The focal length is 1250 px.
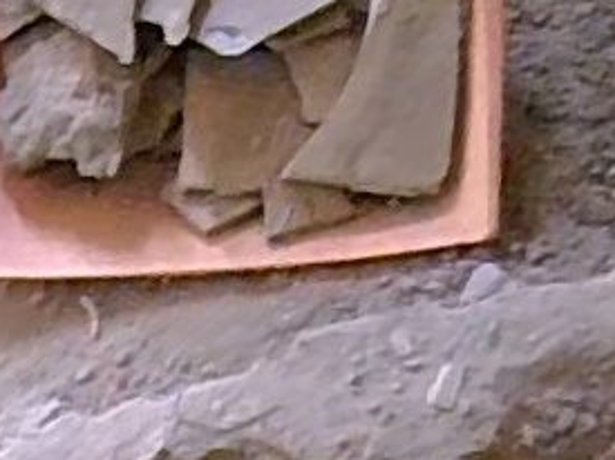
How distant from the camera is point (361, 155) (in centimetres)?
78.6

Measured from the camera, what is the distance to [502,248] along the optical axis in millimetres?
759

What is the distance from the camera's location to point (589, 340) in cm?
66.0

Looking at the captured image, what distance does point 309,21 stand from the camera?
0.81m

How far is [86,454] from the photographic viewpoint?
24.89 inches

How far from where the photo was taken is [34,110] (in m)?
0.78

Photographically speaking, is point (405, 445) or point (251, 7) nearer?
point (405, 445)

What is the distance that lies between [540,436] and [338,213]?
7.97 inches

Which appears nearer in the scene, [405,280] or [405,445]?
[405,445]

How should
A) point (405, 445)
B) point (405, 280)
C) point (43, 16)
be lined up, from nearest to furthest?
1. point (405, 445)
2. point (405, 280)
3. point (43, 16)

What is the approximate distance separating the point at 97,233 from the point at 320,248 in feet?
0.45

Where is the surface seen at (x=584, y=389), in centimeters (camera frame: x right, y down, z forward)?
(14.6, 8.4, 65.4)

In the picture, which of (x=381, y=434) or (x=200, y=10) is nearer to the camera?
(x=381, y=434)

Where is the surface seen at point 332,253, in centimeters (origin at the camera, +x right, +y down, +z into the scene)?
(1.5, 1.4, 76.3)

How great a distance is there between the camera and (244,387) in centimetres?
65.5

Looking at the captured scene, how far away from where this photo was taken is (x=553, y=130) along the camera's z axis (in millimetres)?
833

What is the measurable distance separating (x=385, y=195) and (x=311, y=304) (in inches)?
3.55

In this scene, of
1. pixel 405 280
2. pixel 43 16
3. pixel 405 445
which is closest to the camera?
pixel 405 445

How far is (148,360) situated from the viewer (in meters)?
0.72

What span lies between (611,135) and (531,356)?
0.23 metres

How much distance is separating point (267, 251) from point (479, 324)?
155 millimetres

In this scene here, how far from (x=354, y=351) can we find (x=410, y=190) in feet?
0.50

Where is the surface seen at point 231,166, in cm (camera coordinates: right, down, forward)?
(-4.8, -4.0, 78.6)
